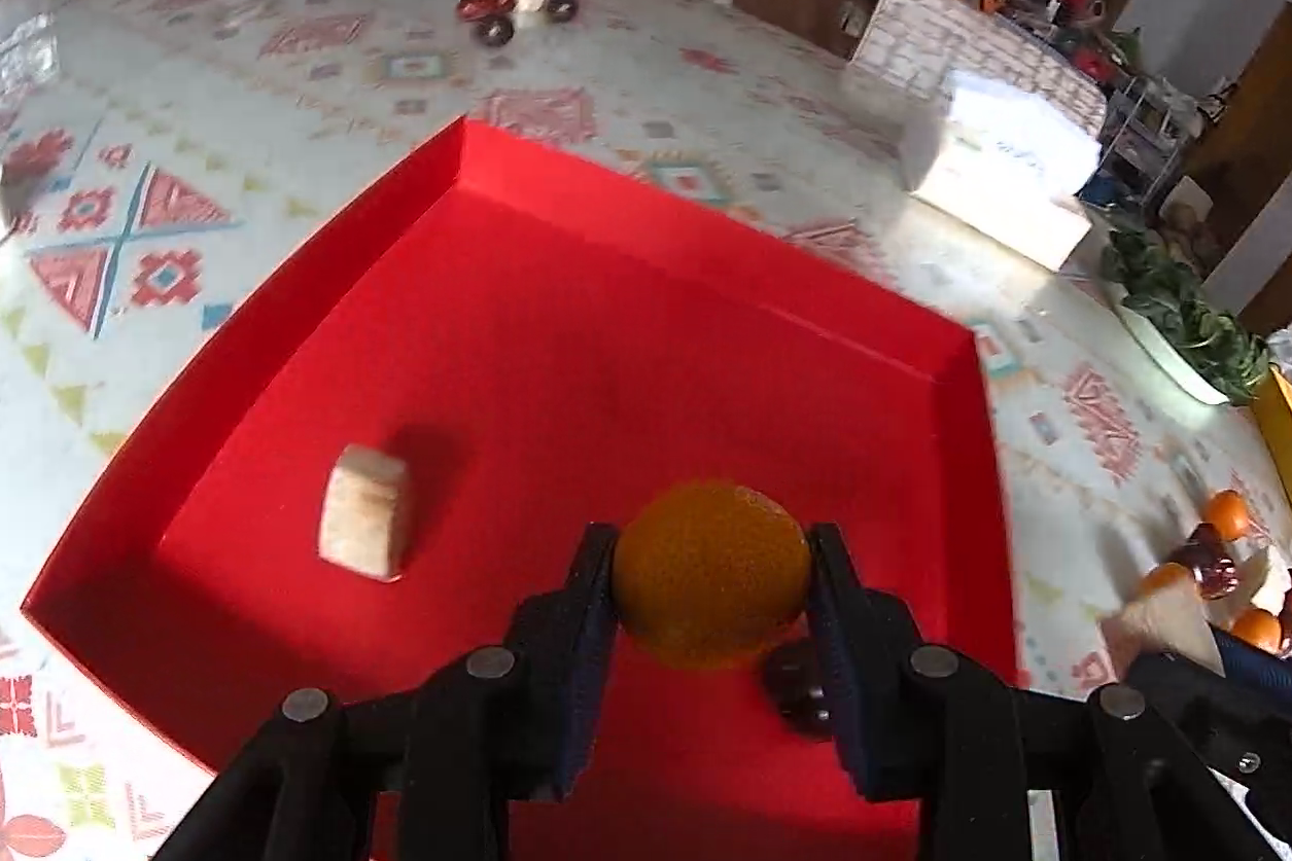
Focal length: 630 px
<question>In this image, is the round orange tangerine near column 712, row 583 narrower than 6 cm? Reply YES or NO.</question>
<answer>YES</answer>
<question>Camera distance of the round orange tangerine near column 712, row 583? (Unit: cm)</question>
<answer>~9.6 cm</answer>
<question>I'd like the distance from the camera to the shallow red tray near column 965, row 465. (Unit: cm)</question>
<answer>~21.7 cm</answer>
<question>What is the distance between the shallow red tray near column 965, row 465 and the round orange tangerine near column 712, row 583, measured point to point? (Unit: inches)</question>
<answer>~6.0 in</answer>
